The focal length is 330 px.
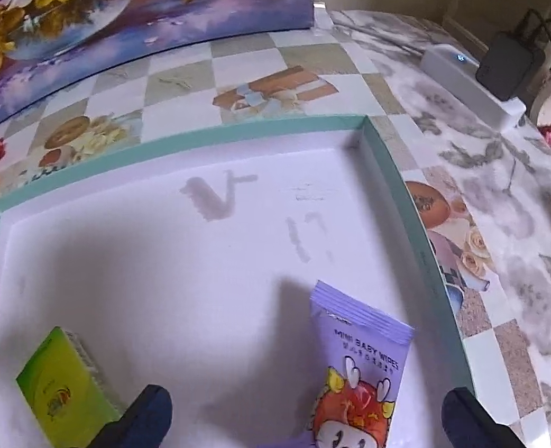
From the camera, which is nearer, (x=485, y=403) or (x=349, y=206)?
(x=485, y=403)

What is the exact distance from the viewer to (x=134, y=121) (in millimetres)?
256

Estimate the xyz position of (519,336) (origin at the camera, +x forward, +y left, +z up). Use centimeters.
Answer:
(15.4, -15.5, -6.3)

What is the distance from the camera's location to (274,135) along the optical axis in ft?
0.70

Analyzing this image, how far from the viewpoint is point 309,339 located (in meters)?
0.16

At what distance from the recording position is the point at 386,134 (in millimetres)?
240

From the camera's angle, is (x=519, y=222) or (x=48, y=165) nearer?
(x=519, y=222)

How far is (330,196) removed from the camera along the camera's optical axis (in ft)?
0.67

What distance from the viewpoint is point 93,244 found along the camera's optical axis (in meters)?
0.19

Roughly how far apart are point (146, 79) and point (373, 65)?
22.6cm

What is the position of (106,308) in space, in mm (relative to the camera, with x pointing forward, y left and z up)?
(169, 101, -44)

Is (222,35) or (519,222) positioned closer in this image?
(519,222)

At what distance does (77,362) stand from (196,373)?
0.06 m

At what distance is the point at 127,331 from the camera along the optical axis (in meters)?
0.16

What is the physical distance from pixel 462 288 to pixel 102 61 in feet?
1.38

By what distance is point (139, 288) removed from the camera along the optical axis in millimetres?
175

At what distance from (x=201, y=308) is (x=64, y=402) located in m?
0.09

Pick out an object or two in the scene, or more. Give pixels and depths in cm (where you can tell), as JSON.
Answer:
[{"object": "floral painting", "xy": [87, 15]}, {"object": "white power strip", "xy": [469, 79], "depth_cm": 25.6}, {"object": "green packet", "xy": [69, 391], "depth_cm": 12.1}]
